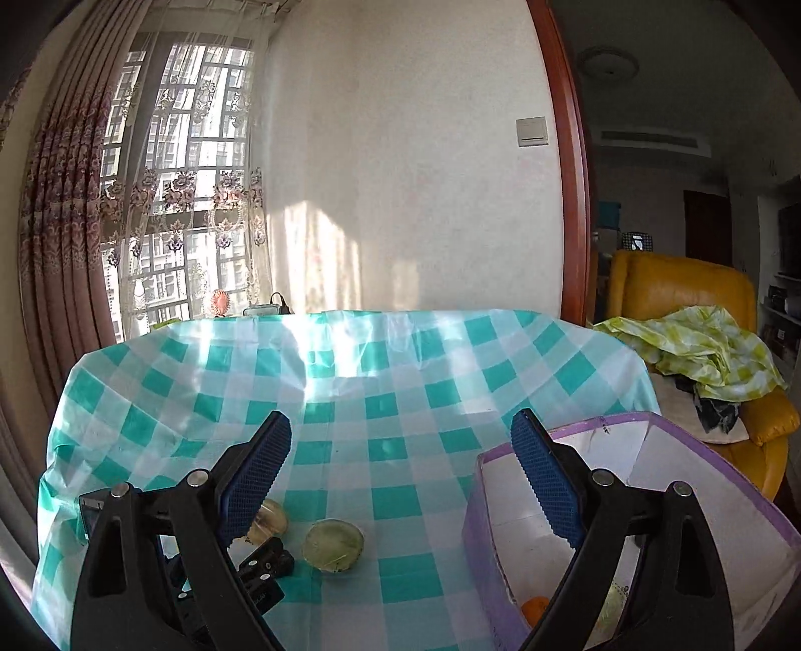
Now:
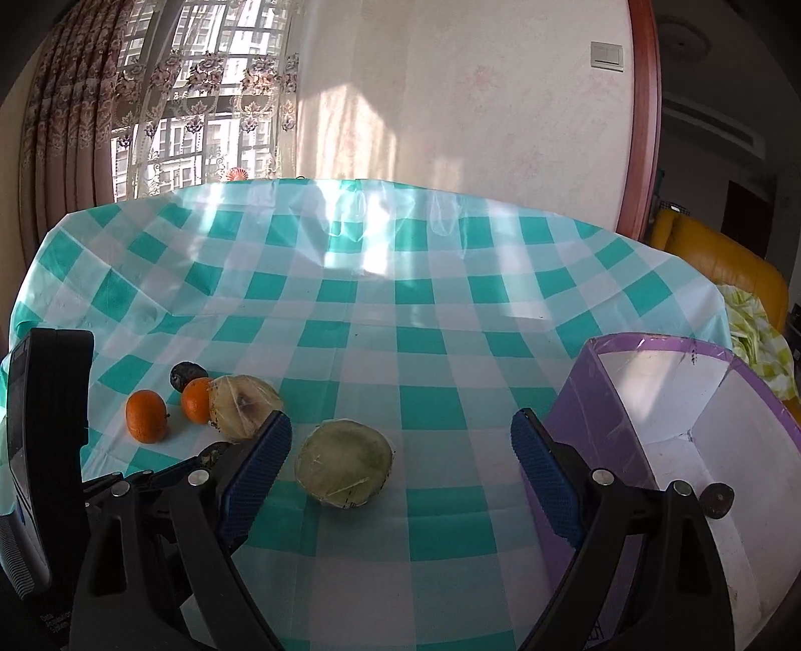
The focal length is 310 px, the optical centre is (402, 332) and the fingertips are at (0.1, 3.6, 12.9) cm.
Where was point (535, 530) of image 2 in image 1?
[472, 578]
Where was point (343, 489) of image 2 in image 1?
[333, 561]
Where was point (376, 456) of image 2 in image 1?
[352, 539]
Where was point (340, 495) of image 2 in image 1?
[331, 564]
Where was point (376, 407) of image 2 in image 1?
[355, 507]
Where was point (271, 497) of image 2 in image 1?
[288, 571]
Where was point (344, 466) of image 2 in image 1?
[332, 547]
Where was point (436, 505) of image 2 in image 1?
[399, 567]
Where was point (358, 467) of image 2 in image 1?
[341, 547]
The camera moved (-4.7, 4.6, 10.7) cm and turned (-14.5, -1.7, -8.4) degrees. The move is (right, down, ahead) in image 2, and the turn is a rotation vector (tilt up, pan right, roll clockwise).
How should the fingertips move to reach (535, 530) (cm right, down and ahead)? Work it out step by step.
Same point in image 1: (472, 578)
Lens distortion: too large to triangulate
Depth by eye ≈ 16.7 cm
Right of the camera ≈ 9.2 cm
Down from the camera ≈ 13.7 cm
Offset = (right, down, depth) - fingertips = (9.2, 13.7, 16.7) - (0.1, 3.6, 12.9) = (9.1, 10.1, 3.8) cm
Between the fingers? no
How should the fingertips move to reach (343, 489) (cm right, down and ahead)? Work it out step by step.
Same point in image 1: (333, 561)
Lens distortion: too large to triangulate
Depth by eye ≈ 16.3 cm
Right of the camera ≈ -3.5 cm
Down from the camera ≈ 9.2 cm
Offset = (right, down, depth) - fingertips = (-3.5, 9.2, 16.3) - (0.1, 3.6, 12.9) = (-3.6, 5.6, 3.4) cm
Between the fingers? no
